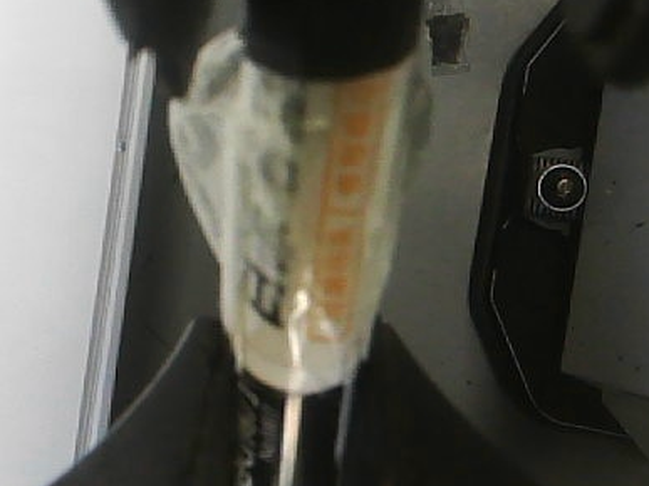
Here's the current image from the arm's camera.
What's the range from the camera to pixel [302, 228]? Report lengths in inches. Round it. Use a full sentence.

From the lens, pixel [302, 228] is about 3 in away.

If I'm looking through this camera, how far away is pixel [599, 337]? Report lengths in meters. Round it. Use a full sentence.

In camera coordinates, pixel [599, 337] has a depth of 0.77 m.

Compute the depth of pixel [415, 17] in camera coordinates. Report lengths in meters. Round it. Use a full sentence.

Pixel [415, 17] sits 0.07 m from the camera.

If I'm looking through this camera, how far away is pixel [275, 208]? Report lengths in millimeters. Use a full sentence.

Measured from the camera, pixel [275, 208] is 81 mm away.

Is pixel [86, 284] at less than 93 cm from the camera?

yes

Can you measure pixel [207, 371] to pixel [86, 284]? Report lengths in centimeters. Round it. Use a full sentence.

A string stretched from pixel [207, 371] to pixel [86, 284] would measure 32 cm.

